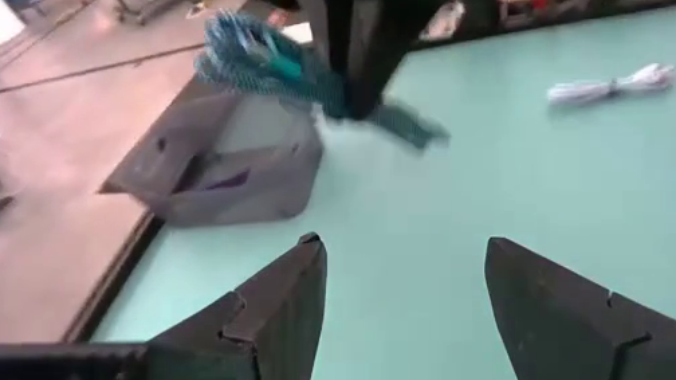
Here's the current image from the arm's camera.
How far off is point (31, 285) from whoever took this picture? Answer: 204.3 cm.
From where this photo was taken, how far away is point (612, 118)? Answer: 39.4 cm.
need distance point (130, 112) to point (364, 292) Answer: 302.8 cm.
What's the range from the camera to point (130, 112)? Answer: 298.1 cm.
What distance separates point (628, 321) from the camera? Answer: 6.2 cm.
